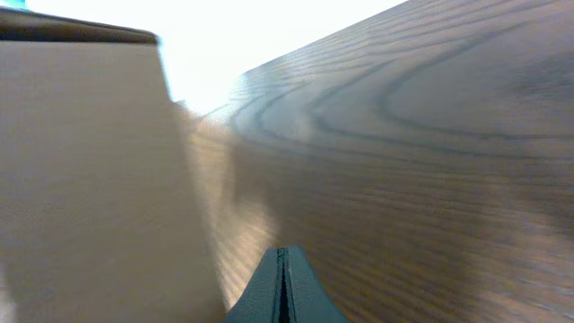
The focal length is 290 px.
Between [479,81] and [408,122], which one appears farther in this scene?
[408,122]

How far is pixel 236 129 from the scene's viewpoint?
1.500 ft

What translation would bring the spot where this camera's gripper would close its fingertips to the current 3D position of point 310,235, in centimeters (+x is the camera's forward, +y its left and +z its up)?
(15.7, -2.3, -3.0)

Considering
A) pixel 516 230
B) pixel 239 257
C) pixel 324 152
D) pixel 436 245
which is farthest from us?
pixel 239 257

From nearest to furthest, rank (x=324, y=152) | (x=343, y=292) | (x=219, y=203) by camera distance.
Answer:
1. (x=343, y=292)
2. (x=324, y=152)
3. (x=219, y=203)

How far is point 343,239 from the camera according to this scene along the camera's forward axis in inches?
8.86

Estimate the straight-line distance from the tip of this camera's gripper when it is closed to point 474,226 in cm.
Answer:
12.4

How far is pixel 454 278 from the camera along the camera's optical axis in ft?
0.519

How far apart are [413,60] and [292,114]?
5.80 inches

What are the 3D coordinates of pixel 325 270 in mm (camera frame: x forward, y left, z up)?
(227, -32, -86)

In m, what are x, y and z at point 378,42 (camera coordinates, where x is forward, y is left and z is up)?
(0.274, -0.089, 0.111)

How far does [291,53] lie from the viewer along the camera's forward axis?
40.4cm

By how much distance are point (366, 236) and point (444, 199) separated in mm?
59

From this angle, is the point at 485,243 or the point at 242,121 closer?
the point at 485,243

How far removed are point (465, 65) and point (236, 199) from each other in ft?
0.928

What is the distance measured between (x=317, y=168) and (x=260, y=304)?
222mm

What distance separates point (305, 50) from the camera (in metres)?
0.377

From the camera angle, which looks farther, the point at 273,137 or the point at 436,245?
the point at 273,137

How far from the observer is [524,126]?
0.159 metres

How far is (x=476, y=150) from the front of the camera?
173 millimetres

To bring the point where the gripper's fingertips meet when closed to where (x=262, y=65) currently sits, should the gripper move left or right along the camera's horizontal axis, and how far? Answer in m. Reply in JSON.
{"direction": "left", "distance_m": 0.035}

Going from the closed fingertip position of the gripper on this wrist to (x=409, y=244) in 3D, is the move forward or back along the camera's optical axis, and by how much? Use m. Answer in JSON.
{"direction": "forward", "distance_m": 0.089}

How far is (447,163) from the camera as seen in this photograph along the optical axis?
7.24 inches

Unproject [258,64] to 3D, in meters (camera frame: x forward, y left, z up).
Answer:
(0.480, 0.042, 0.158)

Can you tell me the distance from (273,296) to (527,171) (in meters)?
0.157

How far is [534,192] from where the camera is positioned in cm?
14.5

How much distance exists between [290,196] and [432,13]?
0.667 feet
